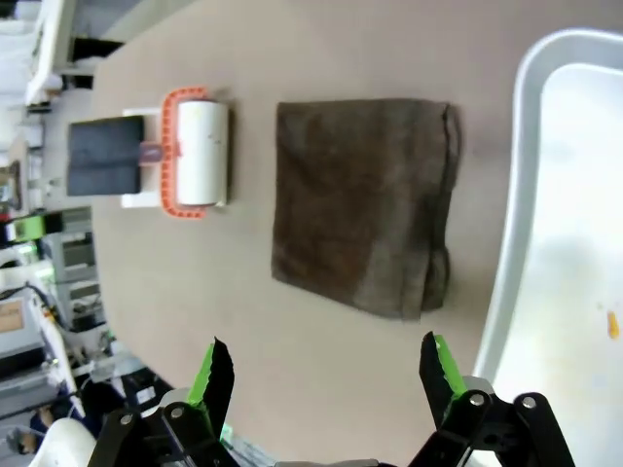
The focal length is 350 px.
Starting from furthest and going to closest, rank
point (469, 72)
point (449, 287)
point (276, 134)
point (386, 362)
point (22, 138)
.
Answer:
point (22, 138)
point (276, 134)
point (386, 362)
point (449, 287)
point (469, 72)

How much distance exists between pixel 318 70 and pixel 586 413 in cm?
35.7

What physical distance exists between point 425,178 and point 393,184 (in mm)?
26

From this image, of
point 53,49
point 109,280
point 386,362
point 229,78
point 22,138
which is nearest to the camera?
point 386,362

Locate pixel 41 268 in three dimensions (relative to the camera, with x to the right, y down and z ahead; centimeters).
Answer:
(-144.6, 14.9, 151.3)

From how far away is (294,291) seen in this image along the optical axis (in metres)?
0.341

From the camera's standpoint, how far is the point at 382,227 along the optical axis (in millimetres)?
259

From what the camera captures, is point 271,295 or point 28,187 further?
point 28,187

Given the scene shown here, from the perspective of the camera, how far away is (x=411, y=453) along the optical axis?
0.286 meters

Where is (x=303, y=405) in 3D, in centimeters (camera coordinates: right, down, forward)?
(-0.9, 18.0, 36.1)

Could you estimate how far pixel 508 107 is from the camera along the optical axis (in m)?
0.202

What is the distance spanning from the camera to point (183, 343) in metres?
0.495

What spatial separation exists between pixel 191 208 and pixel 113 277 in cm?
40.8

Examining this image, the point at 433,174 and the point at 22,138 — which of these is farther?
the point at 22,138

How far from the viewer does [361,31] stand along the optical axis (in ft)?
0.841

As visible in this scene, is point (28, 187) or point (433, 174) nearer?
point (433, 174)

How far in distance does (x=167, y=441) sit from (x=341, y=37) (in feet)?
0.991

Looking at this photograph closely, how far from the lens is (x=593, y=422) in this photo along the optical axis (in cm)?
18.1

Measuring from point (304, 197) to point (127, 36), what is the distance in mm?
2463

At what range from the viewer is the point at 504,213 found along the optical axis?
21.6 centimetres

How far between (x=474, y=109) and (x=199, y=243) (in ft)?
1.116

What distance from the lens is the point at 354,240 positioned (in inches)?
10.97

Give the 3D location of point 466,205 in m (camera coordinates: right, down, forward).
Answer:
(0.108, -0.024, 0.232)
